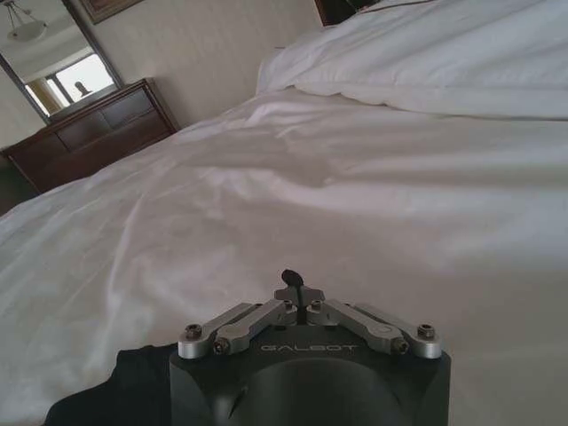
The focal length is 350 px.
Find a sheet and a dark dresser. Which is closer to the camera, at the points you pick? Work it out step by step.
Sheet: at (422, 216), depth ≈ 26.6 cm
Dark dresser: at (127, 120), depth ≈ 257.5 cm
Depths: 26.6 < 257.5
Closer: sheet
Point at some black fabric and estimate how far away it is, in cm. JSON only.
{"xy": [133, 397], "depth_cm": 24.3}
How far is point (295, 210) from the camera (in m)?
0.379
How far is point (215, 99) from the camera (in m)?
3.115
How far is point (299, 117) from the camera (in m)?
0.674
